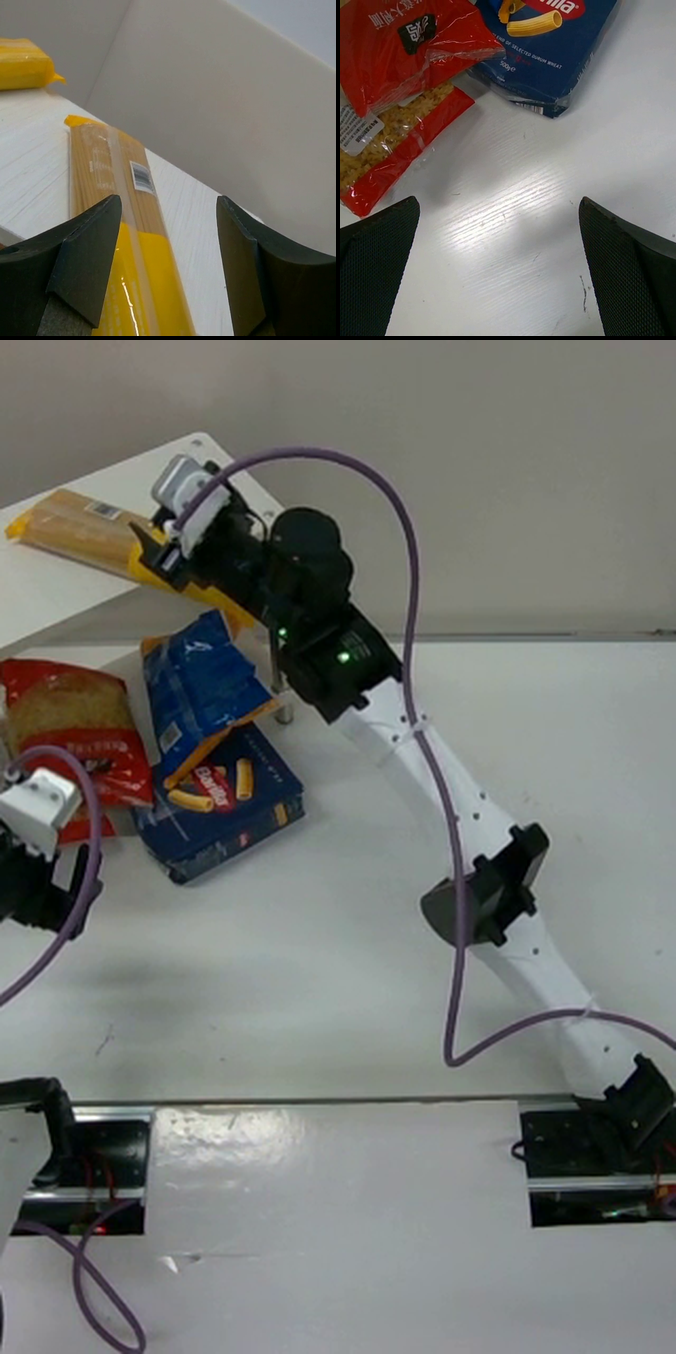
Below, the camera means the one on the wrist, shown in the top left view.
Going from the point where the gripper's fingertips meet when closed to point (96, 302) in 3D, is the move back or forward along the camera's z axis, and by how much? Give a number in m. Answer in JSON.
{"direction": "back", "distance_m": 0.039}

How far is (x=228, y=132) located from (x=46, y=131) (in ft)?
0.840

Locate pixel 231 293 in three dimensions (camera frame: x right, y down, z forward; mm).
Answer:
(25, 49, 107)

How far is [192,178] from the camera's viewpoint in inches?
14.05

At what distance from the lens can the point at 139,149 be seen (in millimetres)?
289

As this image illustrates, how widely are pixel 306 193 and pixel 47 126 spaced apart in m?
0.327

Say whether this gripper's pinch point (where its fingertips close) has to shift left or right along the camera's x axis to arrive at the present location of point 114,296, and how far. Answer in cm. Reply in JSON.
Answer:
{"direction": "left", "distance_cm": 2.9}

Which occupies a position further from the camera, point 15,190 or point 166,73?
point 166,73

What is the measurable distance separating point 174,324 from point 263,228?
0.306ft

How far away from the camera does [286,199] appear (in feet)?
1.227

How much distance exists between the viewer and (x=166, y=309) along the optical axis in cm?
15.6

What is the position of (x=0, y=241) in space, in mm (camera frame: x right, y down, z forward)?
(-111, 49, 186)

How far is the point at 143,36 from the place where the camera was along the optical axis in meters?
0.504

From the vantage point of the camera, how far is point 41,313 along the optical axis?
0.224 ft

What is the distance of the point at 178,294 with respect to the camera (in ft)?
0.563

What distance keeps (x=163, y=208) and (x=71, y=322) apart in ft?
0.644

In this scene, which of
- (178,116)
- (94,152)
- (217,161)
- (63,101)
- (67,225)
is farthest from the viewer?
(178,116)

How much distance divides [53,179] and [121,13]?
16.60 inches

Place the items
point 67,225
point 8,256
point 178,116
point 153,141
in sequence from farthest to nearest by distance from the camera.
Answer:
point 153,141 → point 178,116 → point 67,225 → point 8,256

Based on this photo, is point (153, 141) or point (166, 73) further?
point (153, 141)

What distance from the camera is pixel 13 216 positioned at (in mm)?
190

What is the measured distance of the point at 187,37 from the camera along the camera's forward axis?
444mm

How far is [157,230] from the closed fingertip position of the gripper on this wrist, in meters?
0.061

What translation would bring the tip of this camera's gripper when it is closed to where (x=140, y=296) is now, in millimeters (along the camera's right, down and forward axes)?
(-15, 53, 3)

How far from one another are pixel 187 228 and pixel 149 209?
74 mm

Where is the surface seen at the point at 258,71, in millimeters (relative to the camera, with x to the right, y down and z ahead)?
(129, -136, 382)

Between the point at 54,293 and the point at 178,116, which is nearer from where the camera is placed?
the point at 54,293
